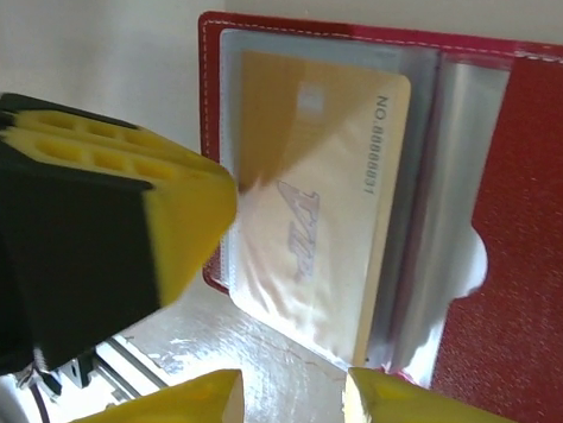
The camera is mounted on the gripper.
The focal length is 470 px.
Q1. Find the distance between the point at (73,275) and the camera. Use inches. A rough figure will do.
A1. 4 in.

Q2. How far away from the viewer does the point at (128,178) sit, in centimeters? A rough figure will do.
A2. 11 cm.

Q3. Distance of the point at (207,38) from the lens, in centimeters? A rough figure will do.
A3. 16 cm.

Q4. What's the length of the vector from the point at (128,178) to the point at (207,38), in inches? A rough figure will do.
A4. 3 in.

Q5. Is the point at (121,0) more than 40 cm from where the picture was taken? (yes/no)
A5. No.

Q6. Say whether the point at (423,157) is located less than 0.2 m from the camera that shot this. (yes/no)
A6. Yes.

